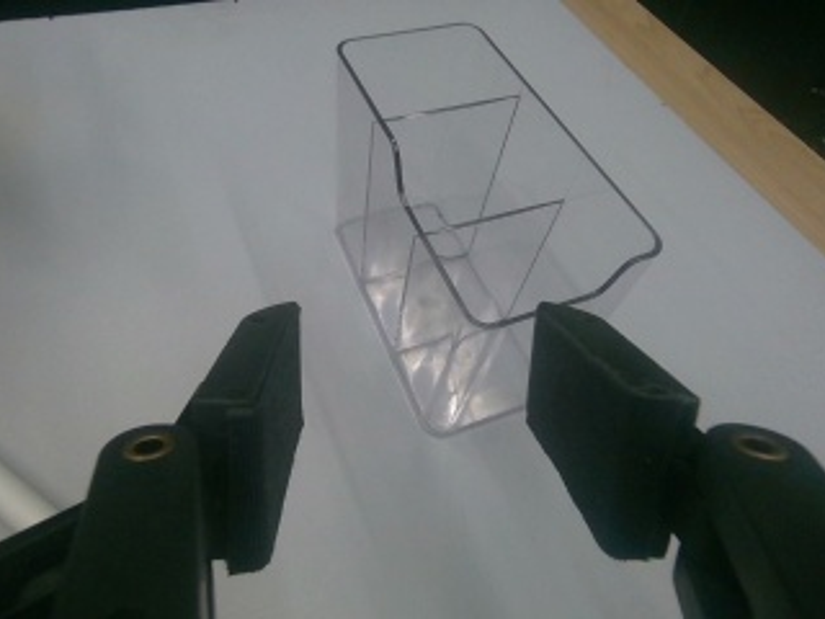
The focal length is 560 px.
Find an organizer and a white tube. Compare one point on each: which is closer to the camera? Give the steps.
Organizer: pixel (457, 168), depth ~ 24.7 cm
White tube: pixel (11, 499), depth ~ 19.9 cm
Comparison: 19.9 < 24.7
Closer: white tube
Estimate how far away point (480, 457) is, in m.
0.232
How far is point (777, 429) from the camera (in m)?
0.248
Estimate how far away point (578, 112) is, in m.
0.370
